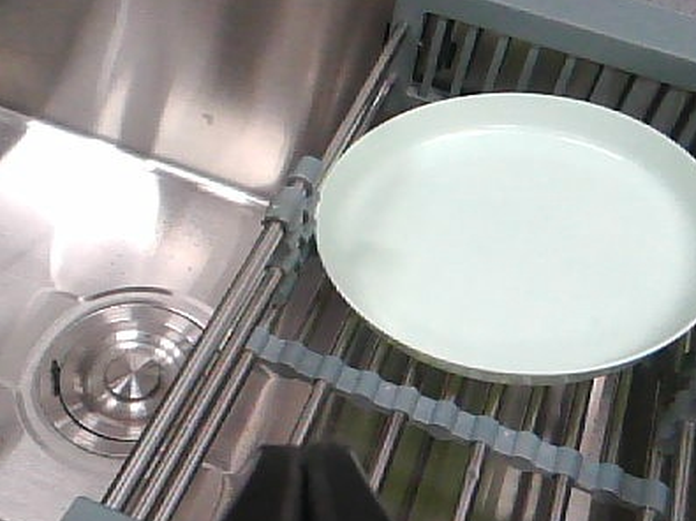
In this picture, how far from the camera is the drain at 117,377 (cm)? The drain at 117,377 sits 51.5 cm from the camera.
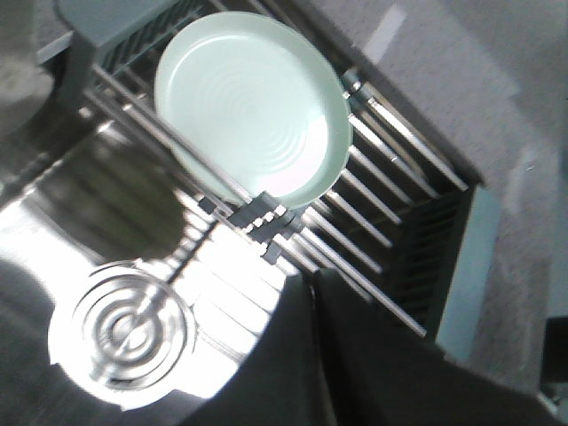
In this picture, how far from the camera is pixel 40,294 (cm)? Pixel 40,294 sits 39.2 cm from the camera.
